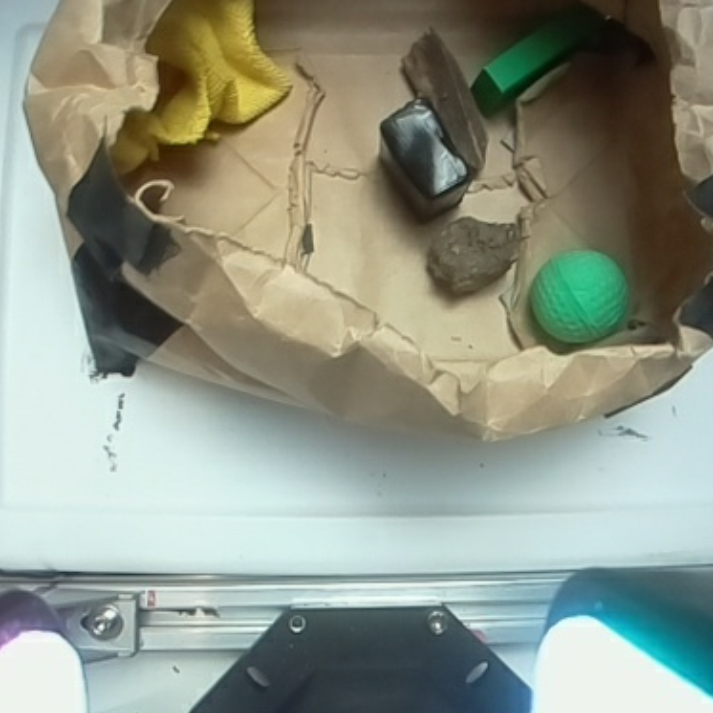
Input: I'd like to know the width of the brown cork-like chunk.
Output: around 3.7 centimetres
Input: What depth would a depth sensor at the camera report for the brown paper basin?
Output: around 17.2 centimetres
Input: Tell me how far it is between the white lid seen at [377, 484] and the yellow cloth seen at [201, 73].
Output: around 18.9 centimetres
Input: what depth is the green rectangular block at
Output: around 27.1 centimetres
